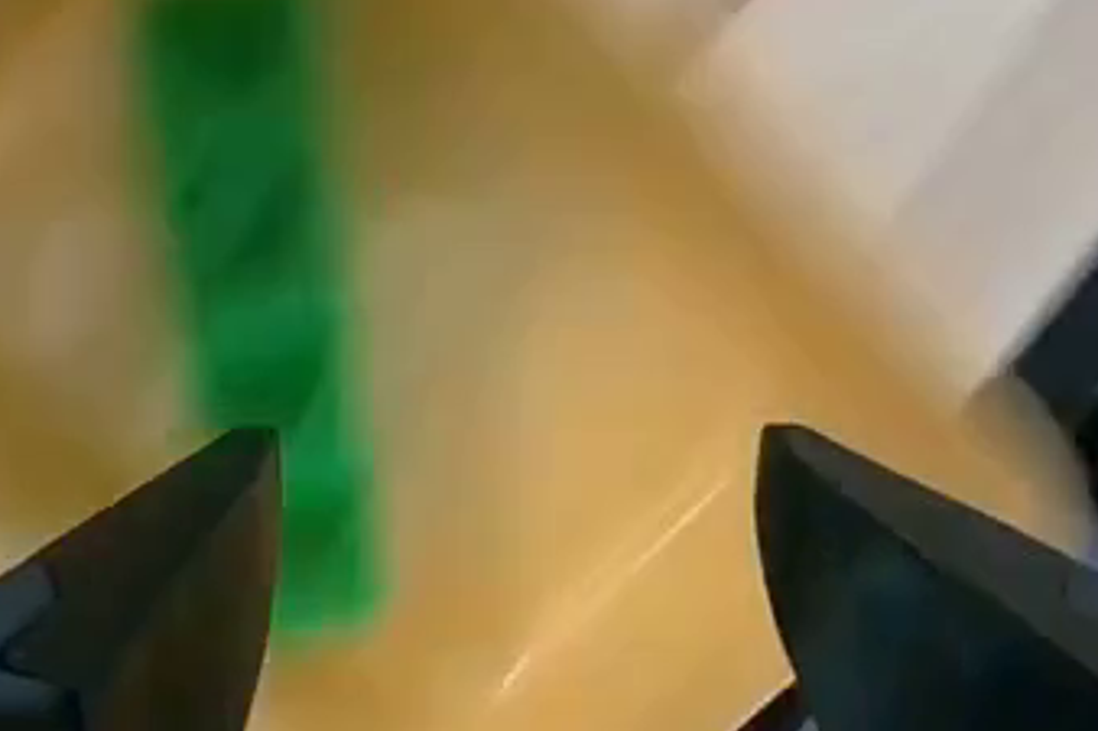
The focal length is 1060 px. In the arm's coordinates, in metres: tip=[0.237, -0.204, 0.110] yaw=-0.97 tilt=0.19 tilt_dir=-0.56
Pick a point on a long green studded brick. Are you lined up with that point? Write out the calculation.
Long green studded brick: pixel (255, 271)
Going straight down, the gripper lands at: (381, 228)
Gap right in the picture ≈ -0.027 m
Gap up in the picture ≈ -0.003 m
Picture right, in the arm's axes = (cos(yaw), sin(yaw)) = (cos(-0.97), sin(-0.97)) = (0.565, -0.825)
Picture up, in the arm's axes = (-sin(yaw), cos(yaw)) = (0.825, 0.565)
Move = gap right × picture right + gap up × picture up = -0.027 × (0.565, -0.825) + (-0.003) × (0.825, 0.565) = (-0.018, 0.021) m
Target = tip + move = (0.237, -0.204) + (-0.018, 0.021) = (0.219, -0.183) m
Length of the move = √((-0.018)² + 0.021²) = 0.028 m
Lined up (within 0.02 m)? 0.028 ≥ 0.02, so no
